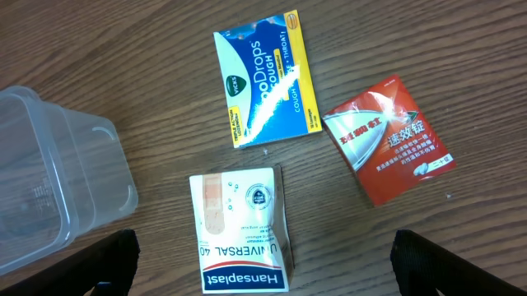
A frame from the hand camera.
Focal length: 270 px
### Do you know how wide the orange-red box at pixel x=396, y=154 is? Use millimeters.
Probably around 69 mm.

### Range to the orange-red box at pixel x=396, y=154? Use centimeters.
The camera is 21.4 cm from the orange-red box at pixel x=396, y=154.

